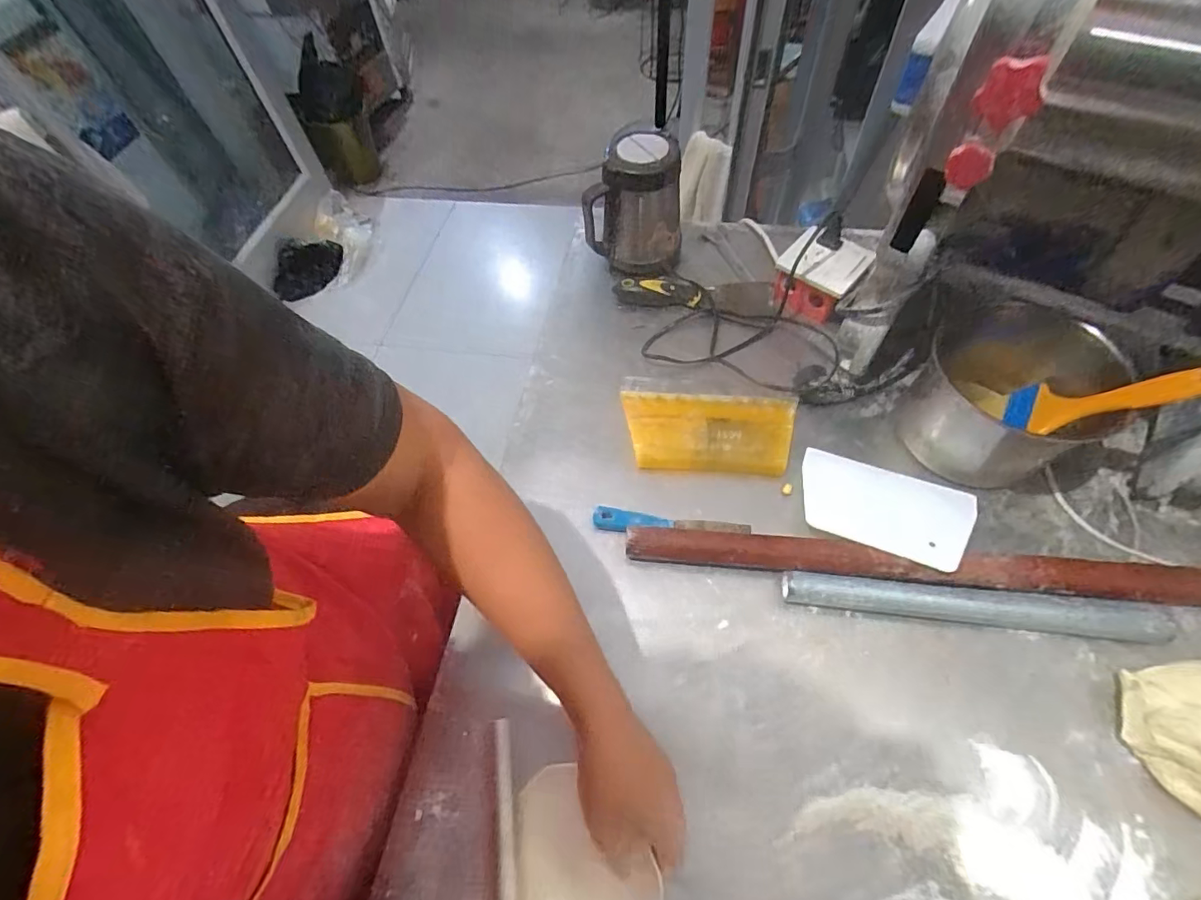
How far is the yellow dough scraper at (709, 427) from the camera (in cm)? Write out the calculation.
Opposite edges: (623, 415), (794, 428)
Physical size: about 17.9 cm
Size in the image = sqrt((794 - 623)^2 + (428 - 415)^2) = 171 px
Focal length: about 510 px
Depth = focal length * physical size / size in the image = 510 * 17.9 / 171 = 53.4 cm
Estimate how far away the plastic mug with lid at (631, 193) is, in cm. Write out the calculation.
Opposite edges: (631, 127), (633, 275)
Physical size: about 17.9 cm
Size in the image = sqrt((633 - 631)^2 + (275 - 127)^2) = 148 px
Depth = focal length * physical size / size in the image = 510 * 17.9 / 148 = 61.7 cm
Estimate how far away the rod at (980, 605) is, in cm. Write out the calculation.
Opposite edges: (781, 590), (1177, 627)
Physical size: about 33.3 cm
Size in the image = sqrt((1177 - 781)^2 + (627 - 590)^2) = 398 px
Depth = focal length * physical size / size in the image = 510 * 33.3 / 398 = 42.7 cm
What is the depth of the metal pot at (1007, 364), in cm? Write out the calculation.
Opposite edges: (895, 416), (1130, 416)
Physical size: about 22.3 cm
Size in the image = 1130 - 895 = 235 px
Depth = focal length * physical size / size in the image = 510 * 22.3 / 235 = 48.4 cm
